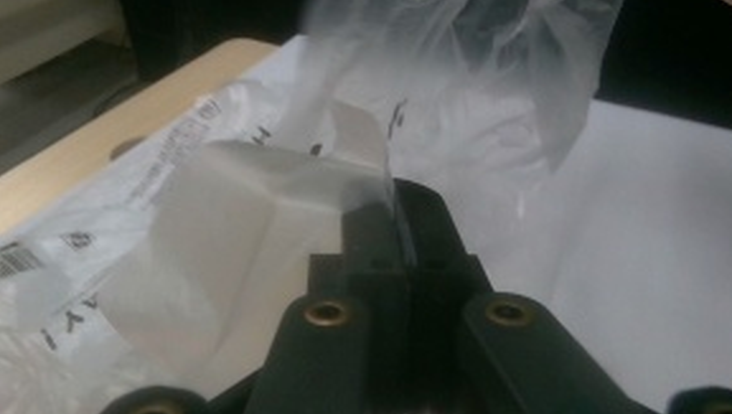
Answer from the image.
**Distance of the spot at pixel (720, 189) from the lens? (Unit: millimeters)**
In this image, the depth of the spot at pixel (720, 189) is roughly 446 mm.

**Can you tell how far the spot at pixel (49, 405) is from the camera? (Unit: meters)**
In camera coordinates, the spot at pixel (49, 405) has a depth of 0.283 m.

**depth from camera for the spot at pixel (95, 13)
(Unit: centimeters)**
The camera is separated from the spot at pixel (95, 13) by 172.5 cm.

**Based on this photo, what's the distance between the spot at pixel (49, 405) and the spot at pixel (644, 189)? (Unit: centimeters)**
A string stretched from the spot at pixel (49, 405) to the spot at pixel (644, 189) would measure 43.5 cm.

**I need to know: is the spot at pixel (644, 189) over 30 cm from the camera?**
yes

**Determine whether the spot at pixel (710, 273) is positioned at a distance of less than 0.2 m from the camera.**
no

